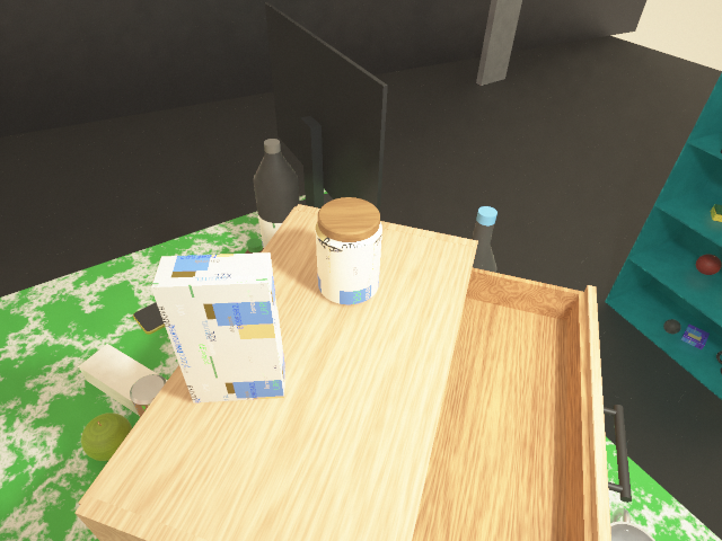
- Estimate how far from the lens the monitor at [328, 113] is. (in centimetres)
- about 100 cm
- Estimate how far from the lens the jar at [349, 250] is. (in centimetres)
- about 57 cm
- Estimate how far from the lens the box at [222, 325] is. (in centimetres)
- about 45 cm
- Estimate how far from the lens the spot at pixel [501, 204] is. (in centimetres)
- about 254 cm
